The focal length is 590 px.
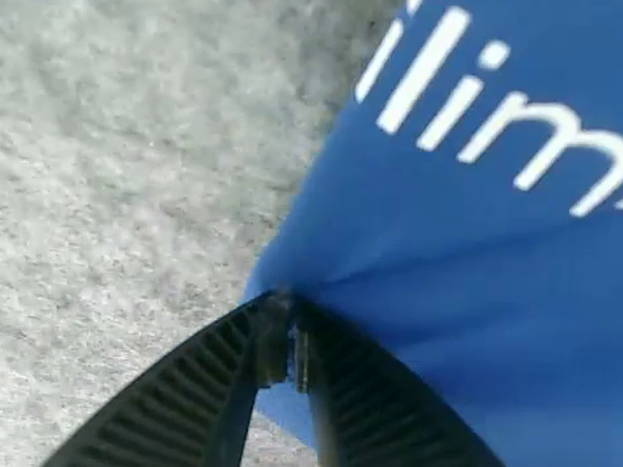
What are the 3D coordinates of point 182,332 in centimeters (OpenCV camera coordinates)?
(-3.7, 2.8, 17.1)

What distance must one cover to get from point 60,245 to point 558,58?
0.403 ft

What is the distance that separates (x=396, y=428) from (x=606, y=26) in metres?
0.073

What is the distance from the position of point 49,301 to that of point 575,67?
14.4cm

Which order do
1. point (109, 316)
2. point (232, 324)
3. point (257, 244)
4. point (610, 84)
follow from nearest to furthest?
point (610, 84) → point (232, 324) → point (257, 244) → point (109, 316)

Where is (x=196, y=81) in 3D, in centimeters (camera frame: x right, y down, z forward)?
(-2.3, -3.0, 11.7)

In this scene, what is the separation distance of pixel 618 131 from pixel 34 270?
143 mm

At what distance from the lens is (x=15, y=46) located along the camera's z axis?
0.384ft

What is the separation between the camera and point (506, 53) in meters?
0.100

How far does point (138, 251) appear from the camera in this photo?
0.151 metres

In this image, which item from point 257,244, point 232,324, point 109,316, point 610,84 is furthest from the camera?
point 109,316

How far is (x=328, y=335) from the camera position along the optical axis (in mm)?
120

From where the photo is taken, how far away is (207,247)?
14.7 cm

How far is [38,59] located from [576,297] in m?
0.120

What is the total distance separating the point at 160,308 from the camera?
165mm

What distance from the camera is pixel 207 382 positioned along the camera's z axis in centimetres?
10.3

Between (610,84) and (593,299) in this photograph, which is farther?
(593,299)

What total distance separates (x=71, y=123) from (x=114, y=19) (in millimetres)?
28

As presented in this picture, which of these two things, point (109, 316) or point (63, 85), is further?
point (109, 316)

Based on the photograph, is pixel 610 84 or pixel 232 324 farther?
pixel 232 324

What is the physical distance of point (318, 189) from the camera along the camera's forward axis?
0.125 meters

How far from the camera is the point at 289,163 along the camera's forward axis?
12.8cm

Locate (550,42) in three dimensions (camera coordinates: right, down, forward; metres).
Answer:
(0.040, -0.032, 0.098)
